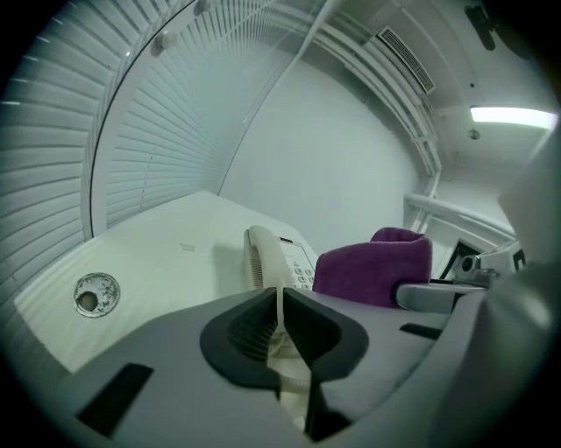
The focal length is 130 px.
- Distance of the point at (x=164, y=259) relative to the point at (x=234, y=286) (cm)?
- Approximately 13.1 centimetres.
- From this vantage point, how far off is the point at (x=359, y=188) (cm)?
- Approximately 160.2 centimetres.
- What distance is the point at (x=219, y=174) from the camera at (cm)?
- Approximately 95.5 centimetres.
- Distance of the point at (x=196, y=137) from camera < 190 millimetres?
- No.
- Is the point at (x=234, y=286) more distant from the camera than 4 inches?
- Yes.
